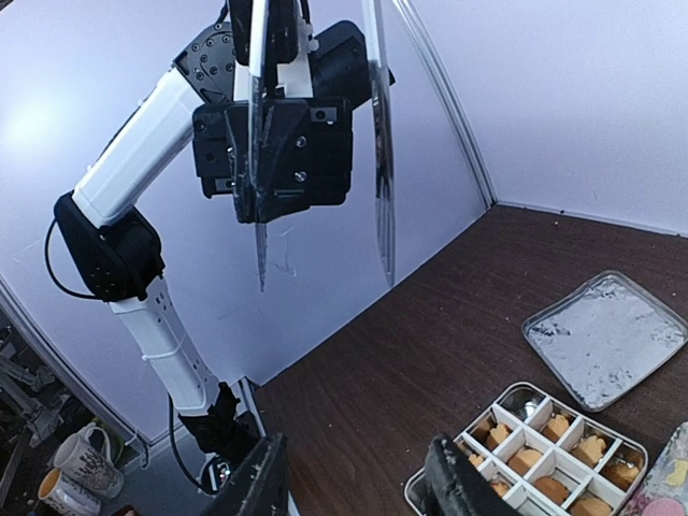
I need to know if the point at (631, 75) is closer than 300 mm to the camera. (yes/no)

no

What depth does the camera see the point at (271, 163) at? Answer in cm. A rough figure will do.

about 16 cm

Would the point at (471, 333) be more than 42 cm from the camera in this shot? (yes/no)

yes

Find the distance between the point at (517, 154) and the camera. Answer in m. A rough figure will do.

about 0.72 m

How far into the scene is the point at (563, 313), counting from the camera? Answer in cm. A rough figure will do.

about 46 cm

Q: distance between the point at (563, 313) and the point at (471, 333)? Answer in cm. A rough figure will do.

about 15 cm

